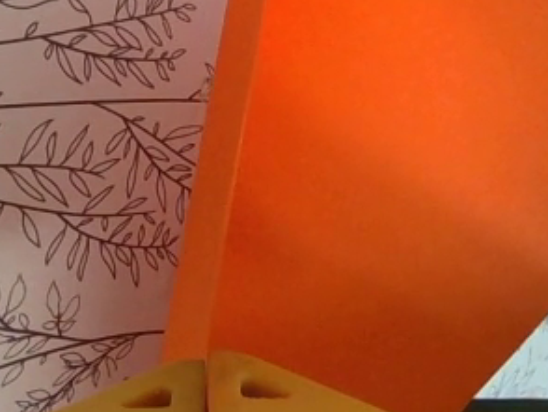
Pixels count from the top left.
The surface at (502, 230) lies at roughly 121 mm from the camera.
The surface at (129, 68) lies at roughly 121 mm from the camera.
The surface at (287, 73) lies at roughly 102 mm from the camera.
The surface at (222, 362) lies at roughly 90 mm from the camera.
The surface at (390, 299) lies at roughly 123 mm from the camera.
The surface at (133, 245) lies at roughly 134 mm from the camera.
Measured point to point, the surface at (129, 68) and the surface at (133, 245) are 33 mm apart.
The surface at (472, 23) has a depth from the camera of 105 mm.
